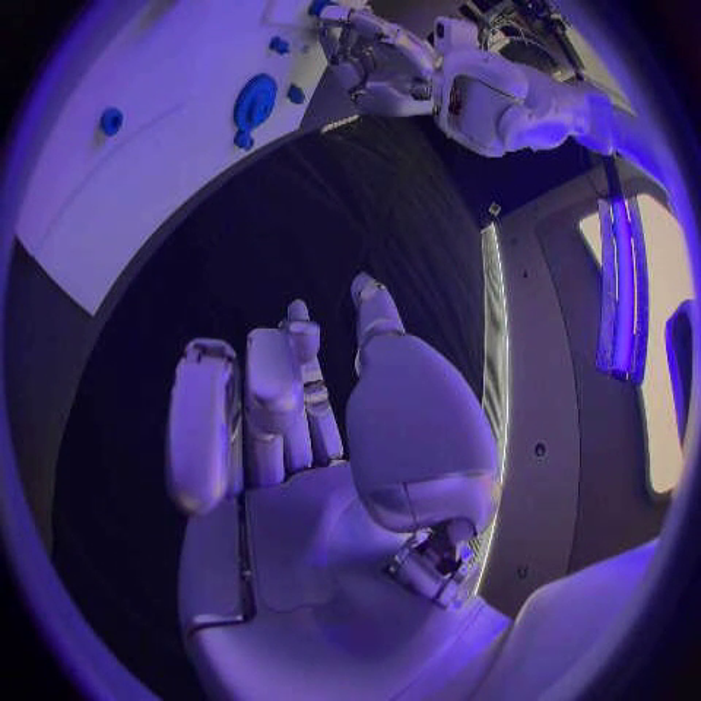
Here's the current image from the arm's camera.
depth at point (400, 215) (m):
1.005
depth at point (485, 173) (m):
1.739
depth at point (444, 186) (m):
1.587
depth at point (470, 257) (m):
1.611
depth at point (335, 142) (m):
0.787
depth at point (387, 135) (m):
1.122
